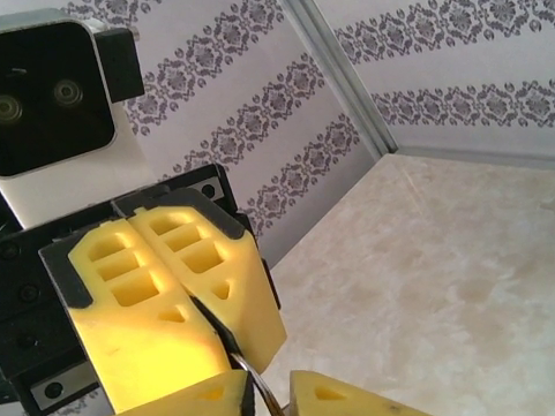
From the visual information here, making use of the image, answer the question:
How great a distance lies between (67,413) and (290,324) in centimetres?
40.8

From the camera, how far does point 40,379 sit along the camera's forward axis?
155mm

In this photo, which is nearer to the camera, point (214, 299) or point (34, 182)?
point (214, 299)

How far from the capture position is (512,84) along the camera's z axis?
0.586m

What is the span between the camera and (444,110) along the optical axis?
71.5cm

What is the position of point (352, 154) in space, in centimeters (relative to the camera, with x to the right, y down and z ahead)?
(14.6, -10.3, 89.1)

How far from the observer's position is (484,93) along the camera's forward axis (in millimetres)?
633

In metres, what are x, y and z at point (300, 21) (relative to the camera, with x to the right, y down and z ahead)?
(0.039, -0.317, 0.778)

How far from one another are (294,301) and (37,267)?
0.563 meters

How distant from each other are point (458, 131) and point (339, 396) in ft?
2.376

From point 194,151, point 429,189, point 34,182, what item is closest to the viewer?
point 34,182

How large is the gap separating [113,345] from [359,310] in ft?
1.710

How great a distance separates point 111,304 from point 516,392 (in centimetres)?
41.2

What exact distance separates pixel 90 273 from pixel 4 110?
0.063 metres

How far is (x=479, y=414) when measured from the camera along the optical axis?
403 millimetres

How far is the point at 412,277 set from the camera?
0.582 metres

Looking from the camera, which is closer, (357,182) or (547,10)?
(547,10)

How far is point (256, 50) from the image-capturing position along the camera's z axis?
765mm

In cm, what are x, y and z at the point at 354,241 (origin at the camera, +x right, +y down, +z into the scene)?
(12.1, 5.3, 71.2)

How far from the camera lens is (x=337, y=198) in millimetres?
881

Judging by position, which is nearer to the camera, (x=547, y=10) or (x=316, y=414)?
(x=316, y=414)

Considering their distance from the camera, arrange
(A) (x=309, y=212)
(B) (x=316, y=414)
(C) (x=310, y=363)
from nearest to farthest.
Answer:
(B) (x=316, y=414)
(C) (x=310, y=363)
(A) (x=309, y=212)

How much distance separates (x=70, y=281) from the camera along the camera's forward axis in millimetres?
115
